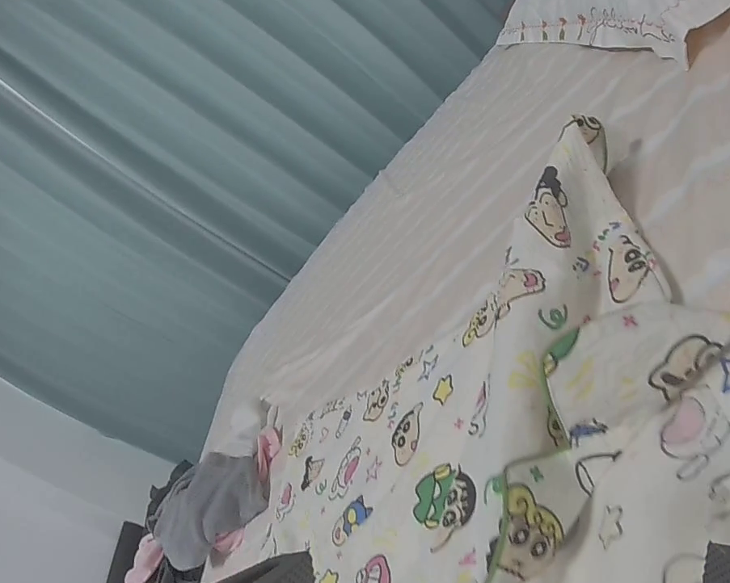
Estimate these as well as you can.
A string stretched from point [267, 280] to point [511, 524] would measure 5.8 feet.
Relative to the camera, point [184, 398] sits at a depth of 7.3 feet.
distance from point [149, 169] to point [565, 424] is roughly 5.9 feet
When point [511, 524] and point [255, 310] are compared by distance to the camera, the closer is point [511, 524].
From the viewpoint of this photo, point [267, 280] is 6.1 feet away.
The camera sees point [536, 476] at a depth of 0.6 feet.
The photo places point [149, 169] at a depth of 5.3 feet.
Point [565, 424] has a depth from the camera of 0.6 feet.
